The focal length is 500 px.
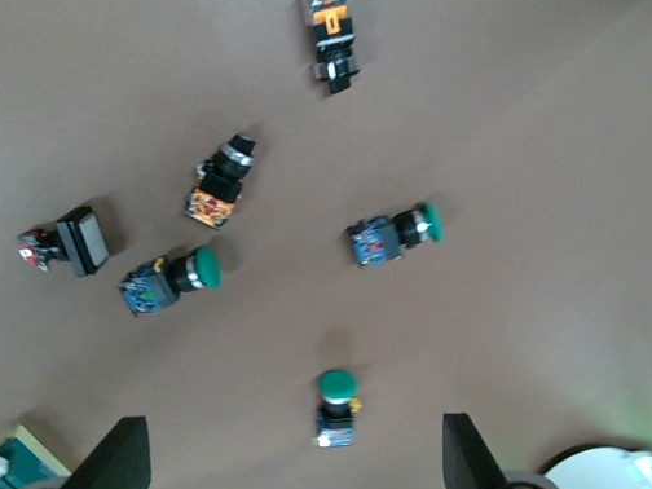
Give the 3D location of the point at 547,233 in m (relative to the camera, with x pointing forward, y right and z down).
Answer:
(0.490, 0.218, -0.011)

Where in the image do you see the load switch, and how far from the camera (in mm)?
(9, 471), 455 mm

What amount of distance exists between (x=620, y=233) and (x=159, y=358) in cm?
47.4

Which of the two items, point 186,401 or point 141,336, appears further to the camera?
point 186,401

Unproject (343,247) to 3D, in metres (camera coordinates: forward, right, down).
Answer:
(0.464, 0.016, 0.003)

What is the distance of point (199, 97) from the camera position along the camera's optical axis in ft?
1.30

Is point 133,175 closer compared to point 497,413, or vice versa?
point 133,175

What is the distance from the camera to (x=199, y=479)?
547 mm

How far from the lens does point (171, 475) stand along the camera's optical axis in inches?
21.22

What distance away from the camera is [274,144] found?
0.42 metres

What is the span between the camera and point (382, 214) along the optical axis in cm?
45.6

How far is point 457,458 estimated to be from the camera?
13.2cm

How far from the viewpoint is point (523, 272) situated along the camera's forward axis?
0.50 metres

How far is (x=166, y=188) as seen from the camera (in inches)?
16.50

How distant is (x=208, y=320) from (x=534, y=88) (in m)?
0.36

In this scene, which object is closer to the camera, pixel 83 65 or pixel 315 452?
pixel 83 65

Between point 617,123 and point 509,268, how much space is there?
0.545 ft

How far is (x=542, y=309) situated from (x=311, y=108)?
322 millimetres
